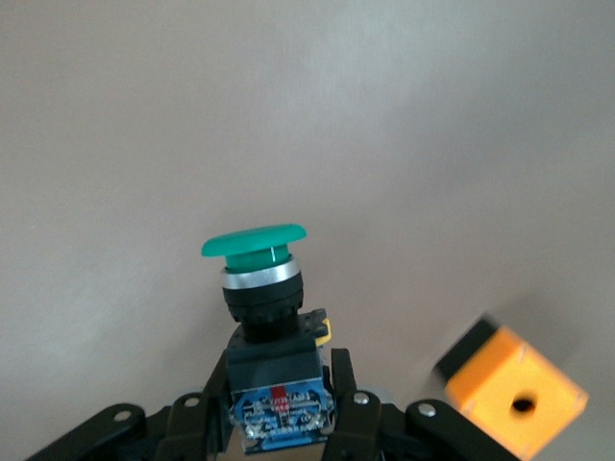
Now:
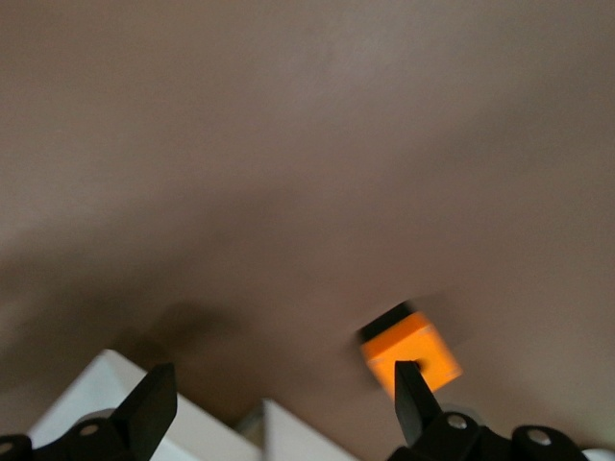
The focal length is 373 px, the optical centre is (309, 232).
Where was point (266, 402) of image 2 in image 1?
out of view
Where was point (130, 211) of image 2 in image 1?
[133, 296]
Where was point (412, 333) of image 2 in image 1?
[504, 360]
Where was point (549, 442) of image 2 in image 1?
on the gripper
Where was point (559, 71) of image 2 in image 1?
out of view
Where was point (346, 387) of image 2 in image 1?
hidden
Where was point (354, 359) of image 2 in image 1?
hidden
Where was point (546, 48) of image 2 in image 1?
out of view
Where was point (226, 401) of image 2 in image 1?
out of view
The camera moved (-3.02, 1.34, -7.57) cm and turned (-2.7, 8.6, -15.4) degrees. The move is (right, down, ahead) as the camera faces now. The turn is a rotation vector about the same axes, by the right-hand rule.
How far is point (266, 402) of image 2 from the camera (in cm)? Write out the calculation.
In image 1: out of view, so can't triangulate
Estimated depth ≈ 45.9 cm
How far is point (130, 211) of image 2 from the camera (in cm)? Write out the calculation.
In image 1: (133, 296)
Lens distortion: small
Corrected for the turn = (133, 296) rotated by (2.7, -8.6, 15.4) degrees = (51, 222)
Parallax in x = 51 - 130 = -79 px
Pixels from centre = 51 - 309 = -258 px
Depth = (focal length · move right - pixels from centre · move ahead) / parallax = (373 · (-3.02) - (-258) · (-7.57)) / (-79) = (-1126.46 - 1953.06) / (-79) = -3079.52 / (-79) = 39.0 cm
